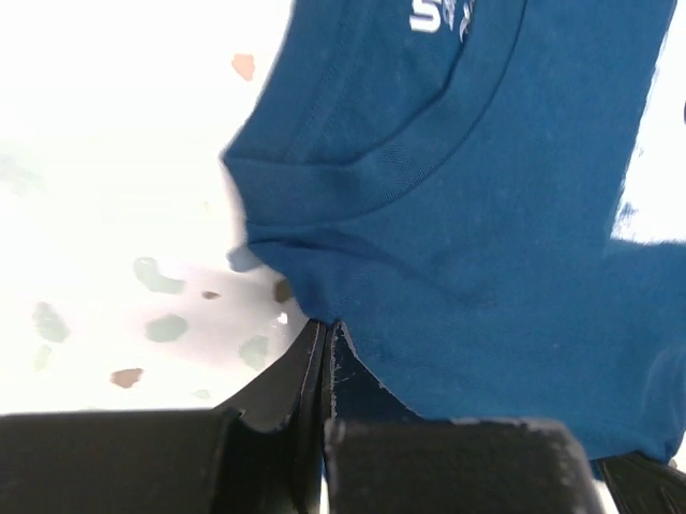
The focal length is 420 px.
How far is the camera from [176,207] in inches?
5.64

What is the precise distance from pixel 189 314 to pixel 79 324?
0.036 m

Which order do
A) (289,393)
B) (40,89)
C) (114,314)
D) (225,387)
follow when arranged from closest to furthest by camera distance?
(289,393), (40,89), (114,314), (225,387)

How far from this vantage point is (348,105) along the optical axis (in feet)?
0.492

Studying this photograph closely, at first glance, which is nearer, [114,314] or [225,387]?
[114,314]

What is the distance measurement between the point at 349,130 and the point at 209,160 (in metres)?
0.051

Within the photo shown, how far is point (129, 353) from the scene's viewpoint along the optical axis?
0.151 m

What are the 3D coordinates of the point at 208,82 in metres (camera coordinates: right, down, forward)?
(-0.046, -0.058, 0.136)

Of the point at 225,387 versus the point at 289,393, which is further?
the point at 225,387

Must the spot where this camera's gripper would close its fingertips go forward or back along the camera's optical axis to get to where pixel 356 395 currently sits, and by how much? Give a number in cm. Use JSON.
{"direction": "back", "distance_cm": 6.6}

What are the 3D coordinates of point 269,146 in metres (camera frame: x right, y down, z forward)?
(-0.028, -0.040, 0.147)

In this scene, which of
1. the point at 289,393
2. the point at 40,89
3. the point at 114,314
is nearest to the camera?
the point at 289,393

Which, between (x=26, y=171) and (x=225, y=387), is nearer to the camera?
(x=26, y=171)

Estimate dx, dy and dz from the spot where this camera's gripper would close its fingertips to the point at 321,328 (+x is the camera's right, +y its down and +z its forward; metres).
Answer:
(-0.001, -0.003, -0.014)

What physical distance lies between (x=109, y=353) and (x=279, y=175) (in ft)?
0.291

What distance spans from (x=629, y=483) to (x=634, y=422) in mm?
38

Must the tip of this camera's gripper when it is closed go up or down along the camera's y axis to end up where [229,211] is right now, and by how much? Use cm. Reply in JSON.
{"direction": "up", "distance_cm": 4.2}

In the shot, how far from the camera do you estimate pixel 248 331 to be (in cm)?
16.4

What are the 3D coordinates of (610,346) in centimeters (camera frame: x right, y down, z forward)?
(14.6, 4.8, 23.1)

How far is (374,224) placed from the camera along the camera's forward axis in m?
0.164

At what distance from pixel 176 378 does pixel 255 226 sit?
0.067m

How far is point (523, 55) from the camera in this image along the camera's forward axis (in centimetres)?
16.5

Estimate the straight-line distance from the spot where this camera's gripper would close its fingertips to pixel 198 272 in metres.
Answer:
0.051

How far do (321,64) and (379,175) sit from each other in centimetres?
4.4

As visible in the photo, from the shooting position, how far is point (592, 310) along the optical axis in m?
0.220

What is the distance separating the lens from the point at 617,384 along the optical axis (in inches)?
9.39

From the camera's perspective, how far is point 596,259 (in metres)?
0.212
